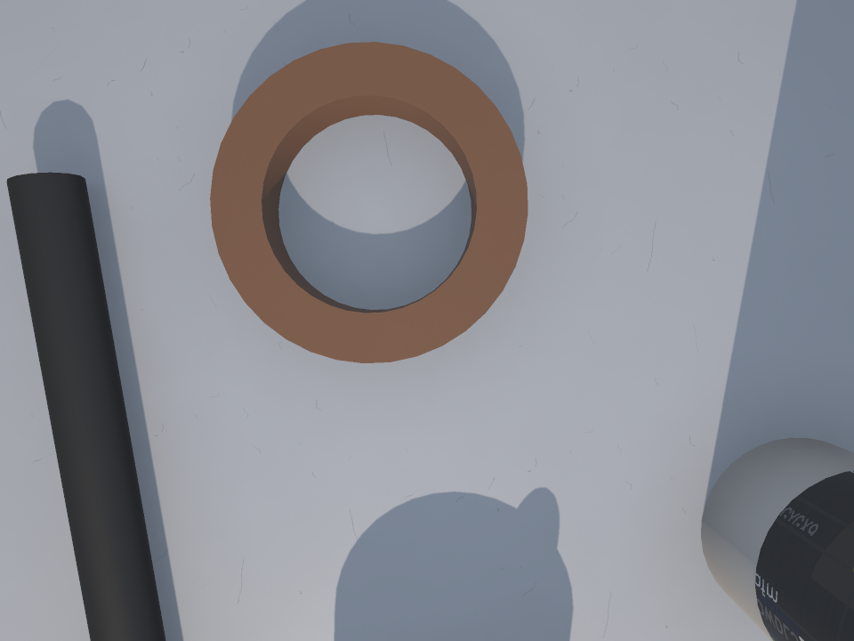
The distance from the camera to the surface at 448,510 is 9.4 inches.
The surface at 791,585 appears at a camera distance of 7.2 inches.
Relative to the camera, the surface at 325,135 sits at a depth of 9.1 inches.
